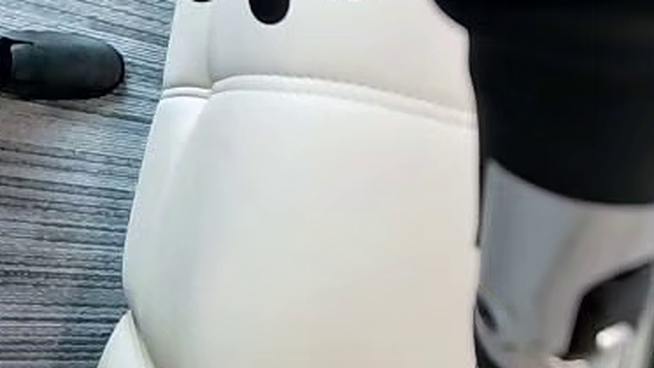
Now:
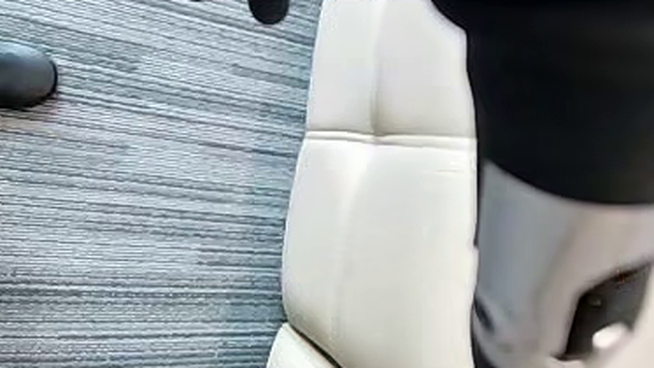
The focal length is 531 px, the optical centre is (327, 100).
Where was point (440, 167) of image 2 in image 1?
[243, 111]
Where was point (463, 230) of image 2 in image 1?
[257, 186]
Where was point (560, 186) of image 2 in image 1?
on the gripper
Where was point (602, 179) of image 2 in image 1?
on the gripper
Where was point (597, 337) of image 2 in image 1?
on the gripper
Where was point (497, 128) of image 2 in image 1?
on the gripper
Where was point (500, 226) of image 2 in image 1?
on the gripper
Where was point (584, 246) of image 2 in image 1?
on the gripper
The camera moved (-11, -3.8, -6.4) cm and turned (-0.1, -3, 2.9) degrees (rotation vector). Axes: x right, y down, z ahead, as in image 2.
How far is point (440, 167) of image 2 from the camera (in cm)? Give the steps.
In image 1: (243, 111)
Lens distortion: small
Without the rotation = (243, 111) rotated by (0.1, 3, -2.9) degrees = (272, 114)
Shift in x = 272 - 440 = -168 px
Pixels from centre = 272 - 327 = -55 px
Depth = (focal length · move right - pixels from centre · move ahead) / shift = (531 · (-11) - (-55) · (-6.4)) / (-168) = (-5841 - 352) / (-168) = -6193 / (-168) = 36.9 cm
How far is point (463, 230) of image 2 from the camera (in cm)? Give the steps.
In image 1: (257, 186)
Lens distortion: small
Without the rotation = (257, 186) rotated by (0.1, 3, -2.9) degrees = (290, 187)
Shift in x = 290 - 463 = -173 px
Pixels from centre = 290 - 327 = -37 px
Depth = (focal length · move right - pixels from centre · move ahead) / shift = (531 · (-11) - (-37) · (-6.4)) / (-173) = (-5841 - 236.8) / (-173) = -6077.8 / (-173) = 35.1 cm
